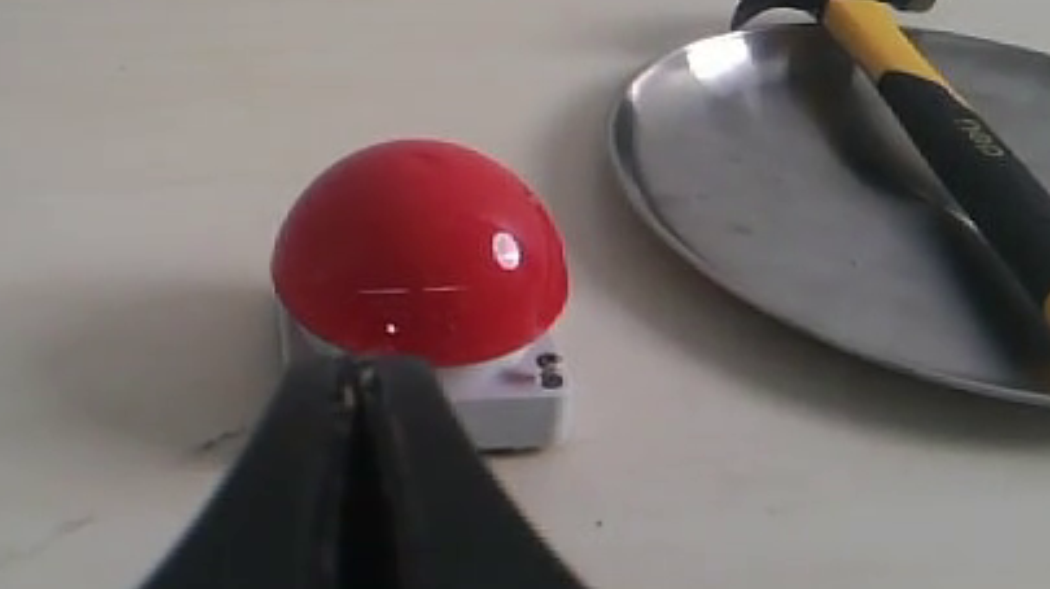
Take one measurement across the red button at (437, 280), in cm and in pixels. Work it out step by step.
Real size: about 8.2 cm
Endpoints: (289, 212), (553, 333)
Size in pixels = sqrt((553 - 289)^2 + (333 - 212)^2) = 290 px
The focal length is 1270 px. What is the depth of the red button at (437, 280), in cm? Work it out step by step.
Distance = focal length * real size / size in pixels = 1270 * 8.2 / 290 = 35.9 cm
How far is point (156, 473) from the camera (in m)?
0.37
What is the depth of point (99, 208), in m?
0.49
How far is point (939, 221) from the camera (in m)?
0.48
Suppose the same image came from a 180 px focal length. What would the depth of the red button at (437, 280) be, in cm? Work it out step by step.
Distance = focal length * real size / size in pixels = 180 * 8.2 / 290 = 5.1 cm
